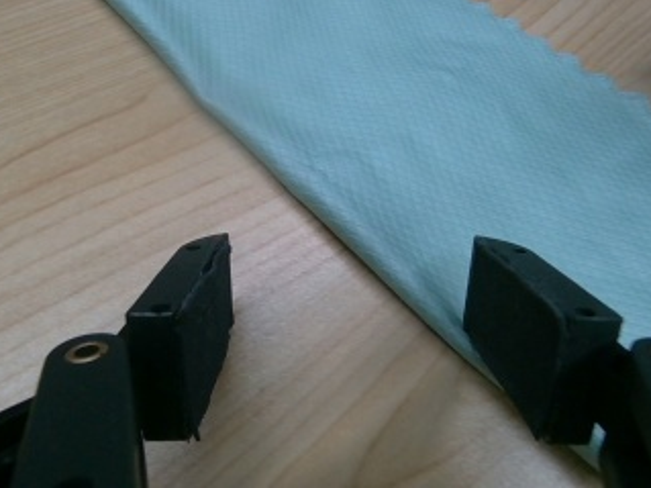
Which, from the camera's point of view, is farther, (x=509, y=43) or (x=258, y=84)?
(x=509, y=43)

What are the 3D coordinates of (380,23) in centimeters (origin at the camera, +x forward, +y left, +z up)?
(17.6, -2.2, 8.7)

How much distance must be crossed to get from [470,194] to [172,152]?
90mm

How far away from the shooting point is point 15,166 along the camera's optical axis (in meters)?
0.124

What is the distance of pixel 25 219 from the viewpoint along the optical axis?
0.115 meters

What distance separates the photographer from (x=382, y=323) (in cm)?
11.1

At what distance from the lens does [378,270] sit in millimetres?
117

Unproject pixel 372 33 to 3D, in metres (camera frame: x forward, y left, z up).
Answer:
(0.171, -0.018, 0.081)

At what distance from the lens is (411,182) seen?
134 mm

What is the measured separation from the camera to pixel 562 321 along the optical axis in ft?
0.219

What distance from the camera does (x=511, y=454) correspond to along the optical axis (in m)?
0.098

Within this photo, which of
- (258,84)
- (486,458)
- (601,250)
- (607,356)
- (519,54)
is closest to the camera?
(607,356)

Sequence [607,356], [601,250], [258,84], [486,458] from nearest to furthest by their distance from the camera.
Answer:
1. [607,356]
2. [486,458]
3. [601,250]
4. [258,84]

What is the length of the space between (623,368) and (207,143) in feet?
0.383

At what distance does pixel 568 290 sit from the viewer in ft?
0.239

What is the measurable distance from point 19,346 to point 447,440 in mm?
99

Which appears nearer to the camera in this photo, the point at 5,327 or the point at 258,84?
the point at 5,327

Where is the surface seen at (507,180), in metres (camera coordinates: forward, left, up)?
(0.138, -0.055, 0.019)

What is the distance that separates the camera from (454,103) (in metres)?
0.153

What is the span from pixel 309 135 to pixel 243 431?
87mm

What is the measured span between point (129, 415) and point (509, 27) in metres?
0.195

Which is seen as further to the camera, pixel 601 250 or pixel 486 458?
pixel 601 250

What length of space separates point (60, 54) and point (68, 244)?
81mm
